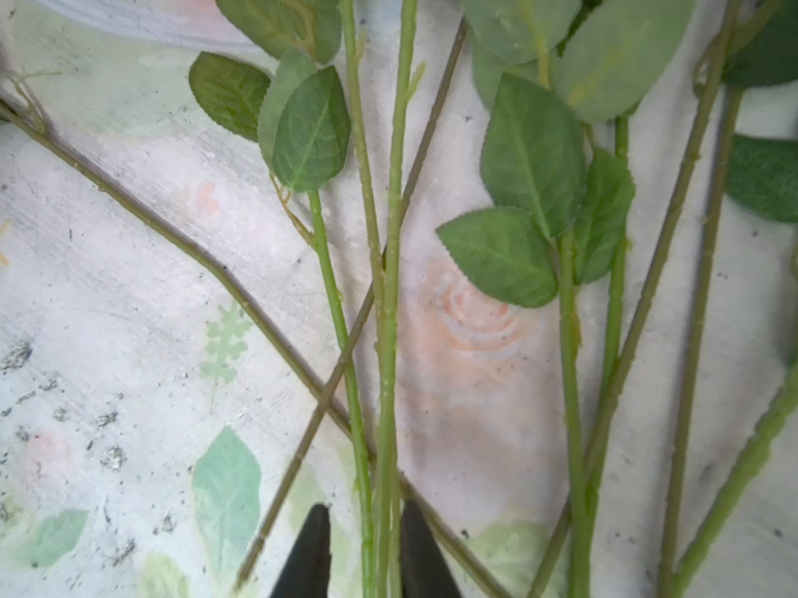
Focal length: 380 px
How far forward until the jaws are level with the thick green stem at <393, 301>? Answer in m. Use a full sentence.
Projected onto the approach axis, the distance from the fingertips to the thick green stem at <393, 301> comes to 0.078 m.
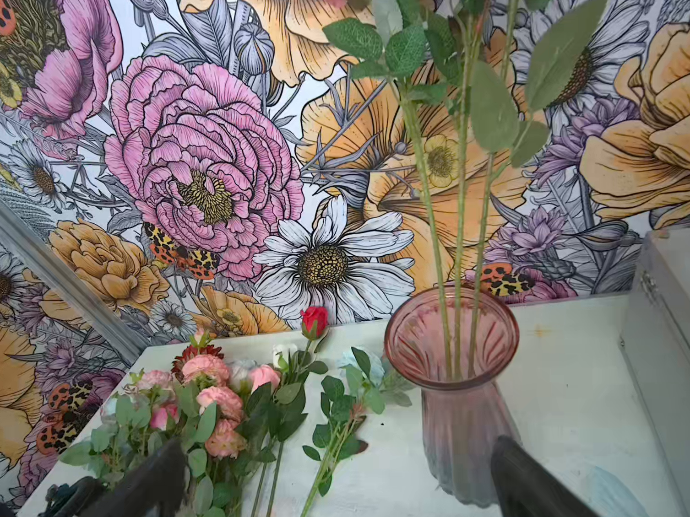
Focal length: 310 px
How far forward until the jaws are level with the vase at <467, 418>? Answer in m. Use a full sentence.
Projected onto the approach axis, the distance from the fingertips to the vase at <467, 418> comes to 0.118 m.
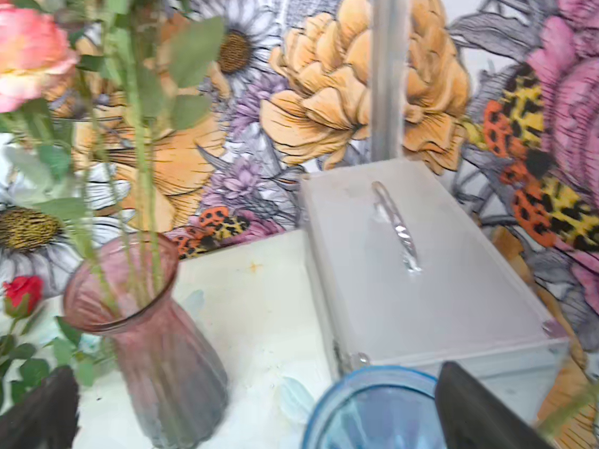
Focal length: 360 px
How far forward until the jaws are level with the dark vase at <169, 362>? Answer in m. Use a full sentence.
Projected onto the approach axis, the distance from the fingertips to the dark vase at <169, 362> comes to 0.160 m.
